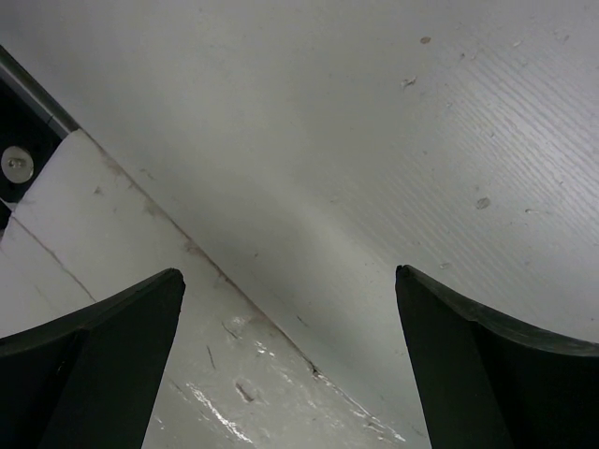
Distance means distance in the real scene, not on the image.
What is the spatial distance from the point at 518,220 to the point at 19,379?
24.9 cm

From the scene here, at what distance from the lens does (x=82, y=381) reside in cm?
8.2

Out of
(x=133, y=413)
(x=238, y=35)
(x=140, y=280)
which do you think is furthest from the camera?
(x=140, y=280)

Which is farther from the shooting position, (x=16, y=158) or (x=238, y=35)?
(x=16, y=158)

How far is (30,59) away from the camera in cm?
28.3

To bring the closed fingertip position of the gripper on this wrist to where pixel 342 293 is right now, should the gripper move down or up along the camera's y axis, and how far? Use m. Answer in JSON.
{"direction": "down", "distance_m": 0.026}

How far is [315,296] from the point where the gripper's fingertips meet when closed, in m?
0.116

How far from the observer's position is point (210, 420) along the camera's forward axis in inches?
11.31

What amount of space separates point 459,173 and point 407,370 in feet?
0.449

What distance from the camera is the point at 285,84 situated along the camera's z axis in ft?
0.811

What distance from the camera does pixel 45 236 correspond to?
0.981 ft

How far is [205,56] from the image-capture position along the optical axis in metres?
0.256

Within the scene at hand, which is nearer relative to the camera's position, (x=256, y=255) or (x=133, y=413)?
(x=133, y=413)

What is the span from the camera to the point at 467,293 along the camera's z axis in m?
0.240

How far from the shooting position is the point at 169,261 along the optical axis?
0.916ft

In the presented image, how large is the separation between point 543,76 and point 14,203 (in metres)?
0.395

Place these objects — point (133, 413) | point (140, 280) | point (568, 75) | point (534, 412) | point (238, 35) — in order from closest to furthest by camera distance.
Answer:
1. point (534, 412)
2. point (133, 413)
3. point (568, 75)
4. point (238, 35)
5. point (140, 280)

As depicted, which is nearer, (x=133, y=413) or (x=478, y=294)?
(x=133, y=413)

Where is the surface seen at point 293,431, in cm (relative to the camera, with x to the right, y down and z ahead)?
(-0.6, 15.2, 27.4)

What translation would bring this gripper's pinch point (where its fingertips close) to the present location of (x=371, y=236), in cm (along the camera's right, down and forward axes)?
(5.2, -1.3, 9.9)

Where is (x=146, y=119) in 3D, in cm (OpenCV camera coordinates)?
(-11.4, -7.9, 27.0)

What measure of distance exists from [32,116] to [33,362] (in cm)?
29.2

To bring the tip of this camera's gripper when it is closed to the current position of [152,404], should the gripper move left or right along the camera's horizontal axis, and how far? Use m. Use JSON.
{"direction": "left", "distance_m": 0.044}

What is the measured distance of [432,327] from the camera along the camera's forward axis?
108mm

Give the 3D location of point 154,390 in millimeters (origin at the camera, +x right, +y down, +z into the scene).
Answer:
(-49, 54, 122)

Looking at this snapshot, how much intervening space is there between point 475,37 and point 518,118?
2.17 inches

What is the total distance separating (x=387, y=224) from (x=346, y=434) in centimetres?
15.5
